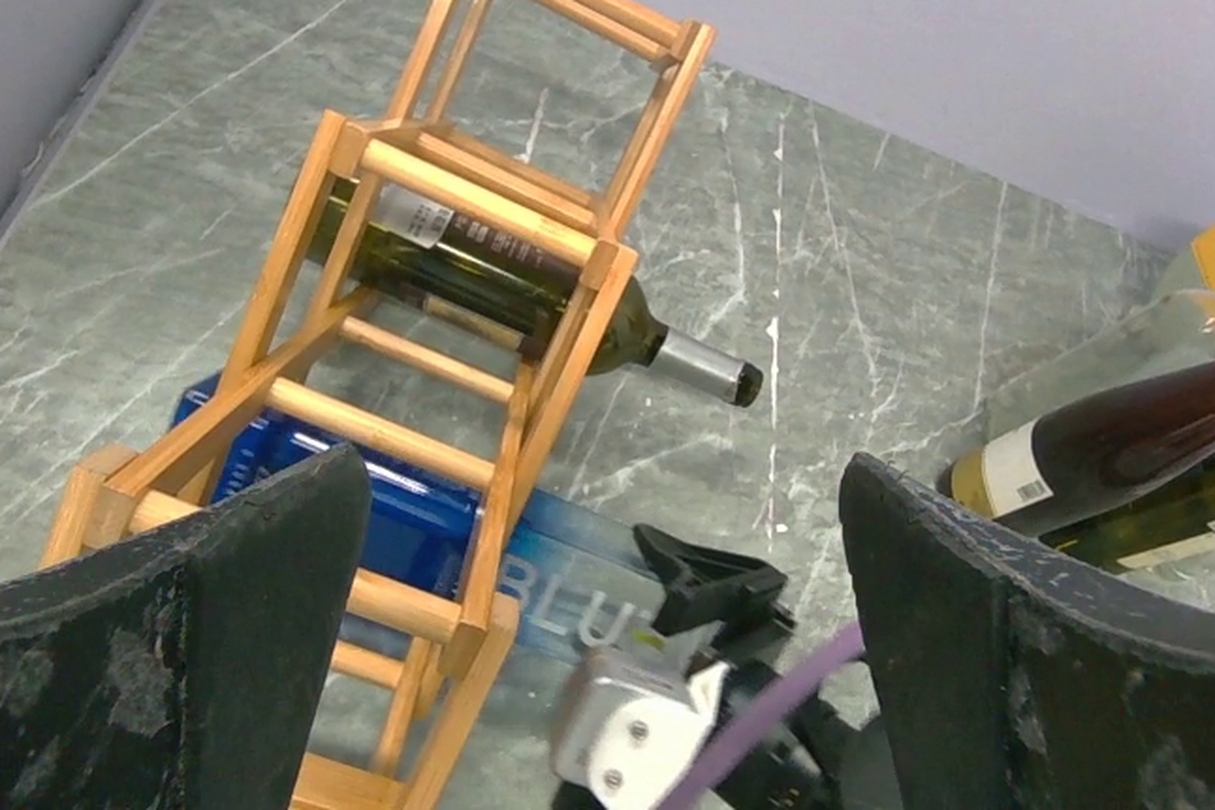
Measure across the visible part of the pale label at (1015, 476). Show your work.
Real span ≈ 5.2 cm
Edge pixels: (1004, 434), (1023, 507)
Span in the image = √((1023 - 1004)² + (507 - 434)²) = 75 px
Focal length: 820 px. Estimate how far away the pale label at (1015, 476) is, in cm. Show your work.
Depth = focal length · real span / span in the image = 820 · 5.2 / 75 = 56.9 cm
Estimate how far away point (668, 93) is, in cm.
40.8
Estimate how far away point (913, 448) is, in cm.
64.8
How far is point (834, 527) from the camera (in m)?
0.588
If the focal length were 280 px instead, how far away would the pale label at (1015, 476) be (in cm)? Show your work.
Depth = focal length · real span / span in the image = 280 · 5.2 / 75 = 19.4 cm
